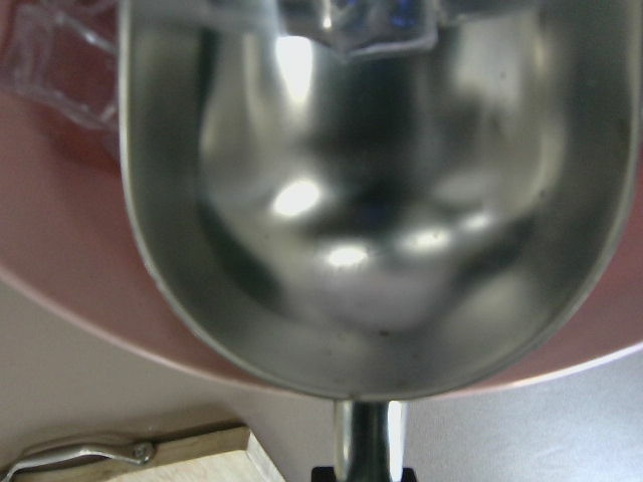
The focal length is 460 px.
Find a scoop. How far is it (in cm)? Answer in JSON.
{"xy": [372, 230], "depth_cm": 11.4}
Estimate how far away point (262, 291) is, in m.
0.108
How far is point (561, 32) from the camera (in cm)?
9.9
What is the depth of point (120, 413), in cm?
27.1
